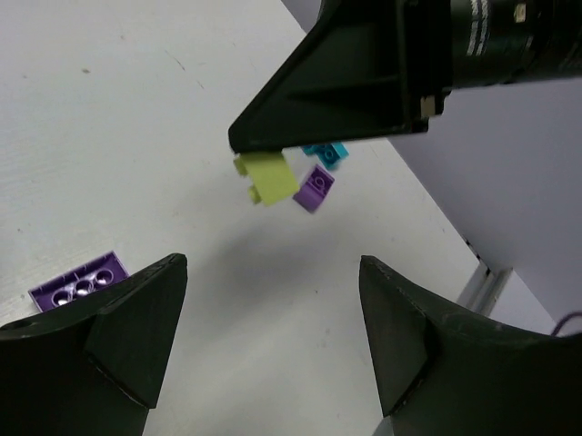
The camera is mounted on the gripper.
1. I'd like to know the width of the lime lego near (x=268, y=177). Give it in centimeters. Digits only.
2.0
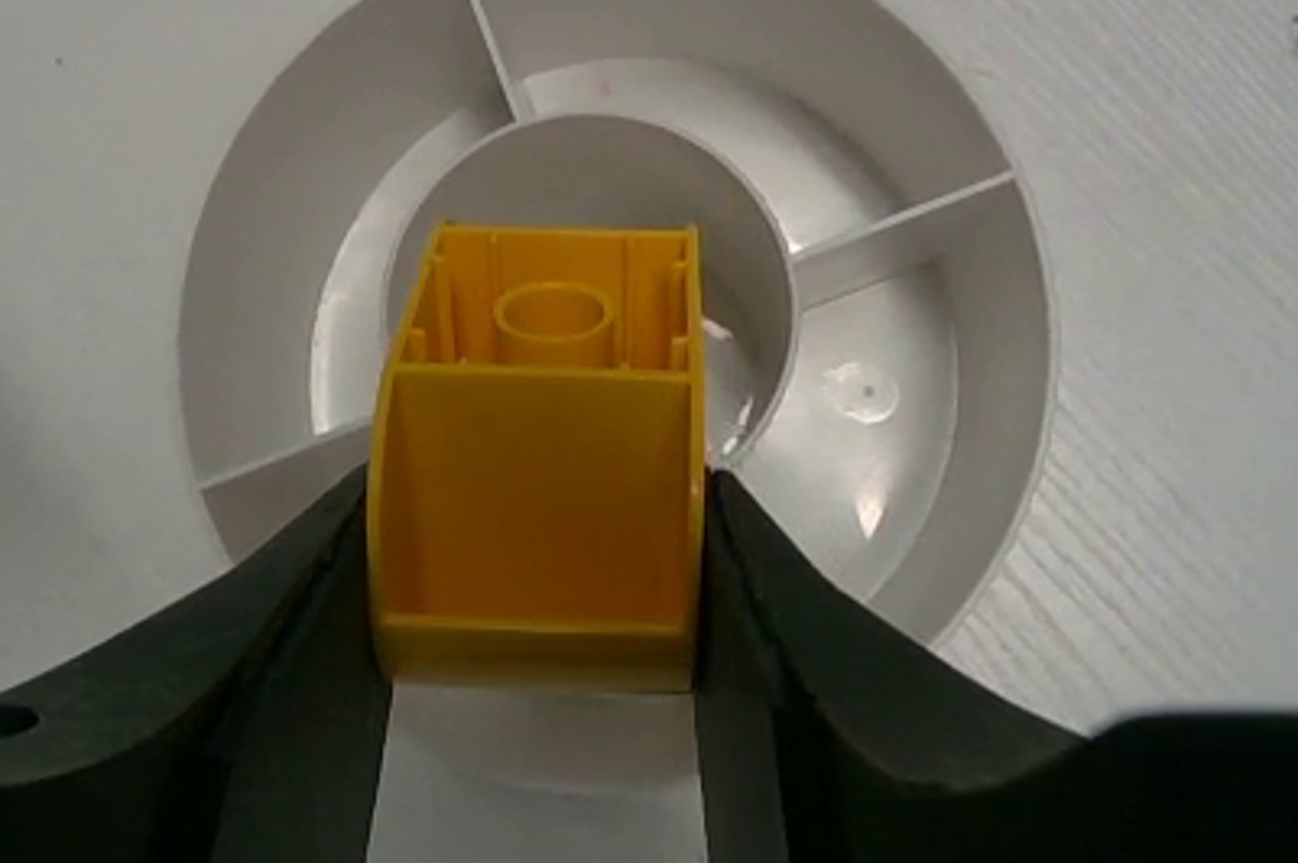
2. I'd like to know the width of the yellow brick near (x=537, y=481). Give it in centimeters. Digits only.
3.2
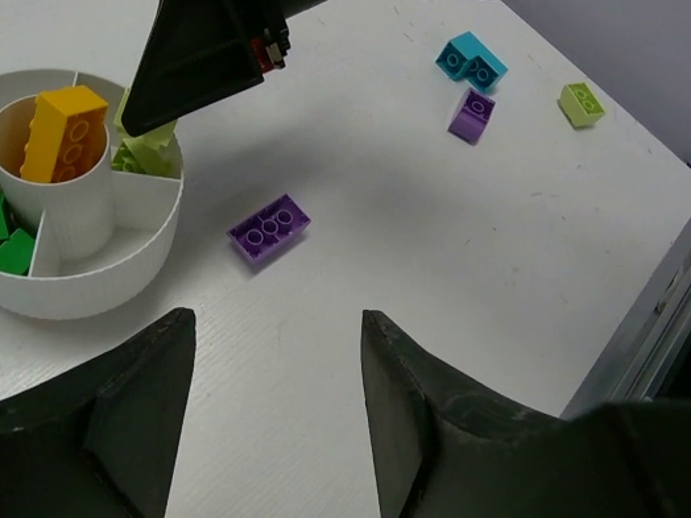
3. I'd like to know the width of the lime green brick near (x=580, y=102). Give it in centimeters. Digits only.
4.4
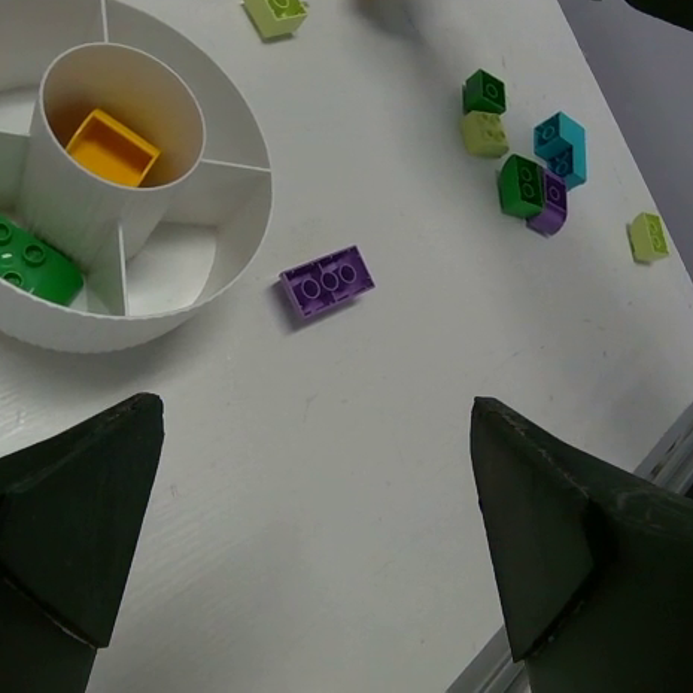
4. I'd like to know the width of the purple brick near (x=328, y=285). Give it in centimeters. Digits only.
3.4
